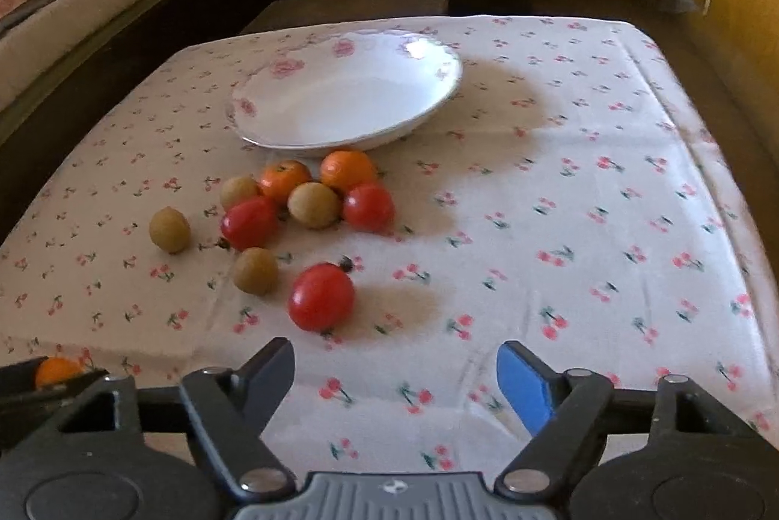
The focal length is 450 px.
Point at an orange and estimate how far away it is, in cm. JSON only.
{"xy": [281, 177], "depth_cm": 27.2}
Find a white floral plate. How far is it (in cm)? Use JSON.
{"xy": [351, 90], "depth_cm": 36.2}
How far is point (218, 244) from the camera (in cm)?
25.6
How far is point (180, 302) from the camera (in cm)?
24.4
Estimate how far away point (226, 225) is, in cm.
25.3
